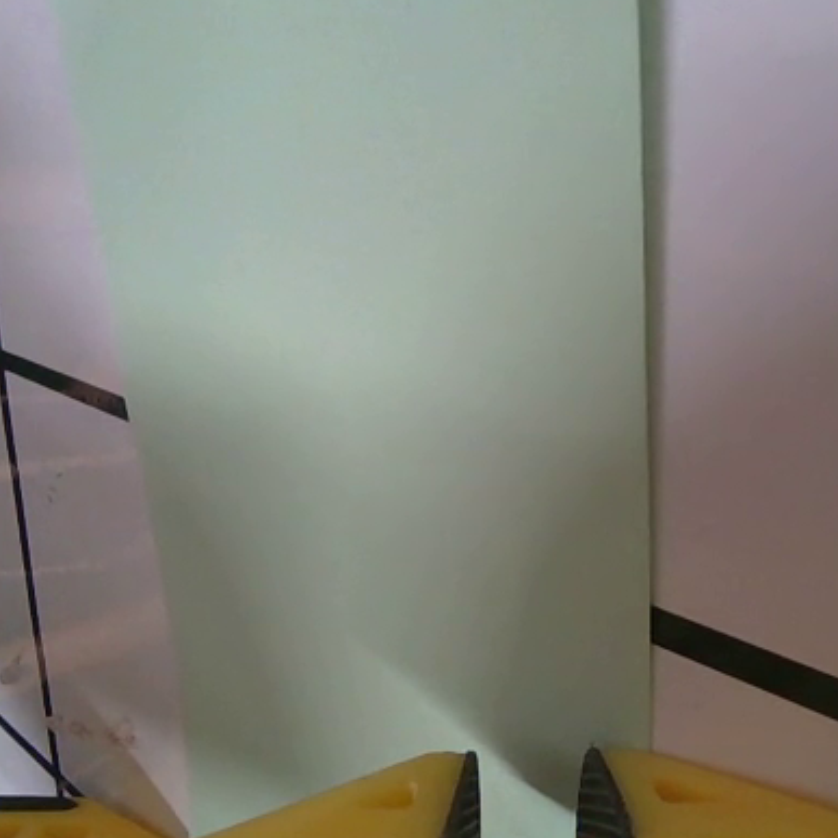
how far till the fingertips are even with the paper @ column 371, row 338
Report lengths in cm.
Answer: 2.8cm.
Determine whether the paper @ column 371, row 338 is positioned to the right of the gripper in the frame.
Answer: No.
